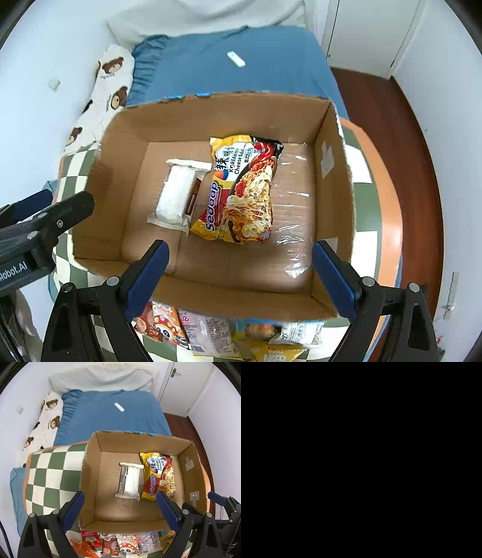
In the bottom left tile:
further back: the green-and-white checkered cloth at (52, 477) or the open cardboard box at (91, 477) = green-and-white checkered cloth
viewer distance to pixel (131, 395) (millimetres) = 1105
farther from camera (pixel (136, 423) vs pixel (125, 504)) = pixel (136, 423)
